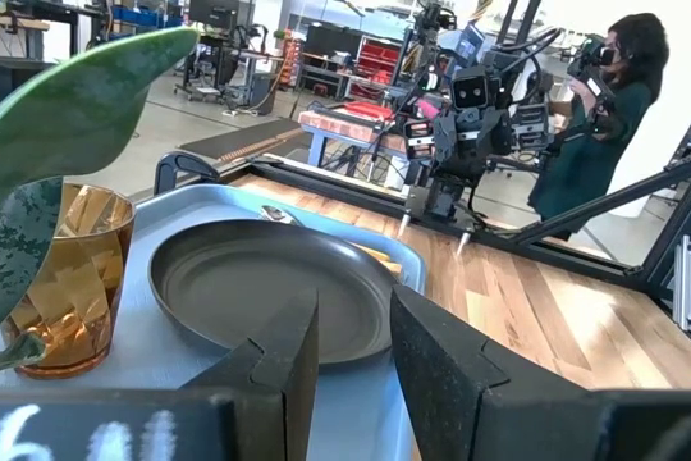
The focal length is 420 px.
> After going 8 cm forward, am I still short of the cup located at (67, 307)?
Yes
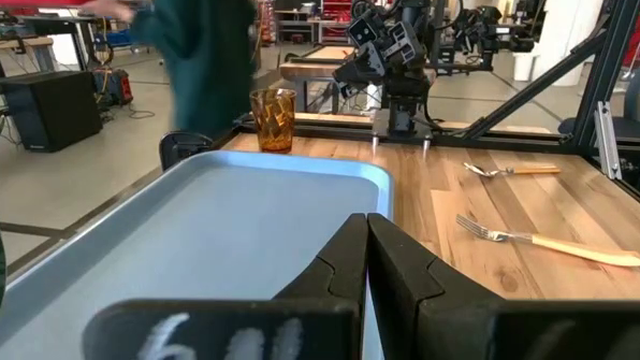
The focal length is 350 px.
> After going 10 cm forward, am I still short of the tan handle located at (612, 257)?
Yes
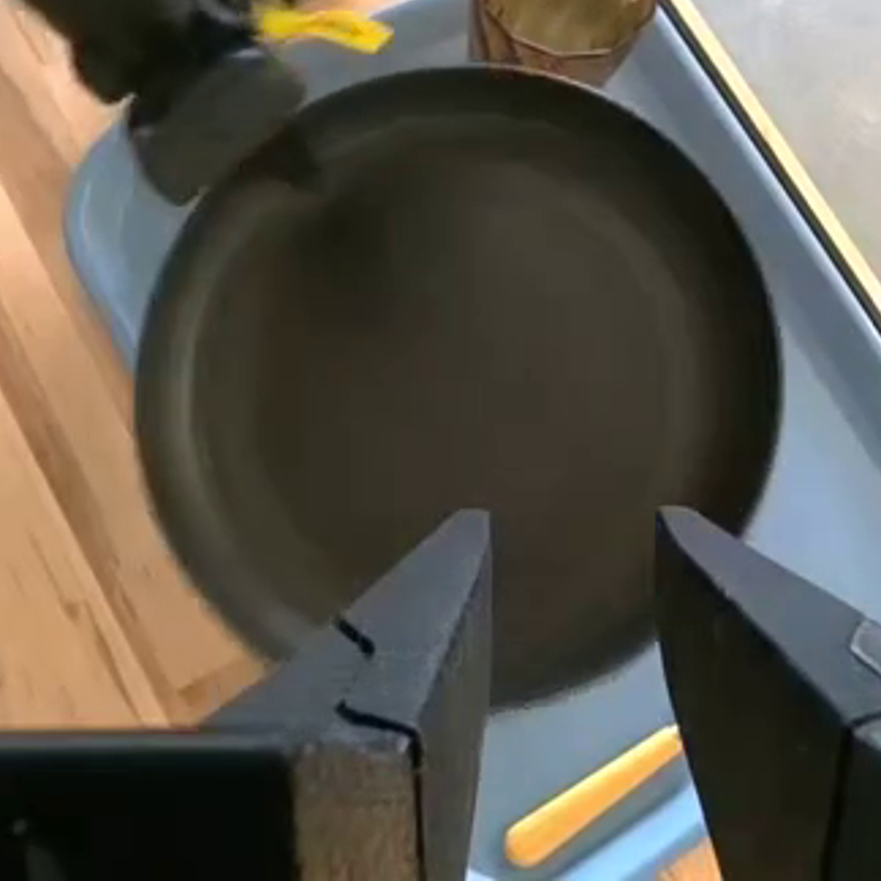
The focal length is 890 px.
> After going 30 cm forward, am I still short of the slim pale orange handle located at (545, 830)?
No
